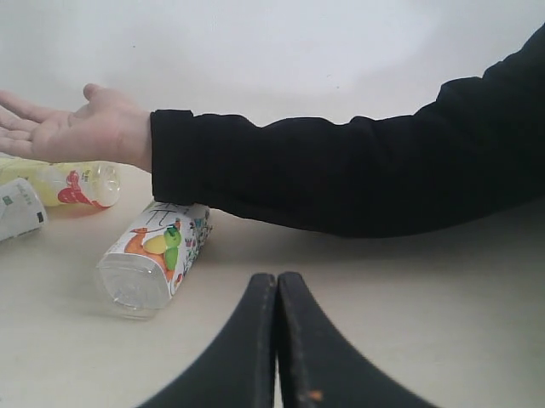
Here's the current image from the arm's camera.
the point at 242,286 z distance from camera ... 39.6 cm
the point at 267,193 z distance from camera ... 36.0 cm
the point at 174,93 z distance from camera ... 65.7 cm
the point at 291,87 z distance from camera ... 64.7 cm
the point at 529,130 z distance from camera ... 32.3 cm
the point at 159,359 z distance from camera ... 33.2 cm
